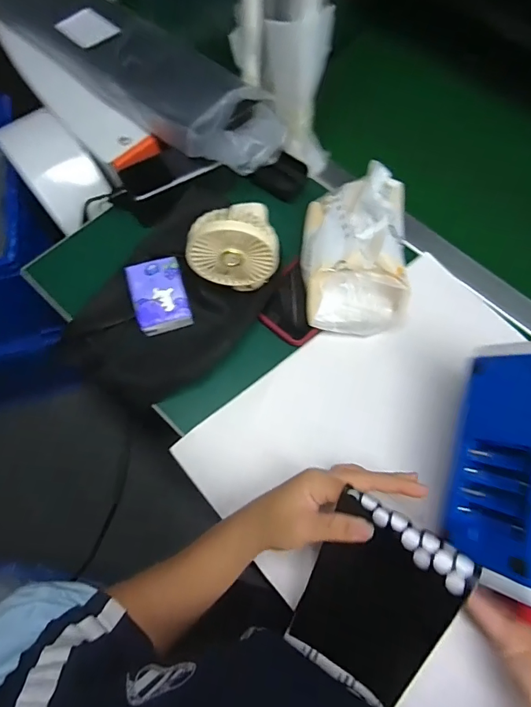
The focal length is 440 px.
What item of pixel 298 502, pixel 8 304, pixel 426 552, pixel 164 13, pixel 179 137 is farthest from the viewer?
pixel 8 304

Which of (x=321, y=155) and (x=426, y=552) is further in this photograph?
(x=321, y=155)

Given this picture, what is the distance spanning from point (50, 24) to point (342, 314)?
54.6cm

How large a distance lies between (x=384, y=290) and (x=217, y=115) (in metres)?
0.256

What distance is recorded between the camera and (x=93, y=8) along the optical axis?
23.85 inches

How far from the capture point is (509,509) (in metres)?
0.307

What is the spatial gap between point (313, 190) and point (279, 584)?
45.9 centimetres

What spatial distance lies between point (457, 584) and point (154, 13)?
0.990m

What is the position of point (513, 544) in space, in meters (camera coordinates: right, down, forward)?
(0.169, 0.131, 0.293)

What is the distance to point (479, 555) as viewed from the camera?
1.012 feet

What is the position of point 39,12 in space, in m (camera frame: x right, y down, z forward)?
(-0.298, -0.450, 0.591)

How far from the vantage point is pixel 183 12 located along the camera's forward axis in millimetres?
814

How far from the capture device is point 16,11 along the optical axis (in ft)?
1.961

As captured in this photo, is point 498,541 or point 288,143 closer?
point 498,541

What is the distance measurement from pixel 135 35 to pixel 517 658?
775 millimetres

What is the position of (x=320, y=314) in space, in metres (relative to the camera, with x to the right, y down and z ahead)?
(0.060, -0.042, 0.468)

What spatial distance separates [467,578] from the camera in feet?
0.916

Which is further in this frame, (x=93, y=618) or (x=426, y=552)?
(x=93, y=618)

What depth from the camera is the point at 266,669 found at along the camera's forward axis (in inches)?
13.90

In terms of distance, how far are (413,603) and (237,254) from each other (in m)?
0.354

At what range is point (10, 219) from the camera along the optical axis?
0.773 metres

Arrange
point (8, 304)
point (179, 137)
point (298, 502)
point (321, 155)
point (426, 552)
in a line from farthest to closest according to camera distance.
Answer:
1. point (8, 304)
2. point (321, 155)
3. point (179, 137)
4. point (298, 502)
5. point (426, 552)

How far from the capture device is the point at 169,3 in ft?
2.639
